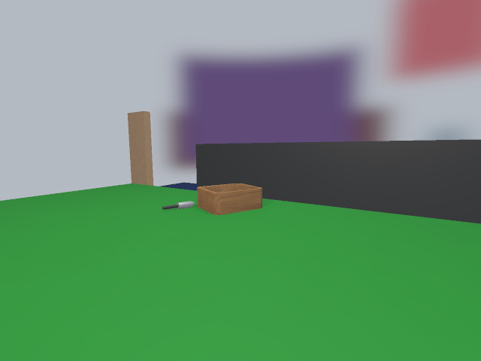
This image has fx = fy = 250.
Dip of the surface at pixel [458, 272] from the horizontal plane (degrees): 0 deg
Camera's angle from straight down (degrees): 83 deg
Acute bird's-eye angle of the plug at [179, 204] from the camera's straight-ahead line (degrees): 54 deg
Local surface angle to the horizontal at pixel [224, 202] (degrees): 90 deg
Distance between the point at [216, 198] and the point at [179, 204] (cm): 9 centimetres
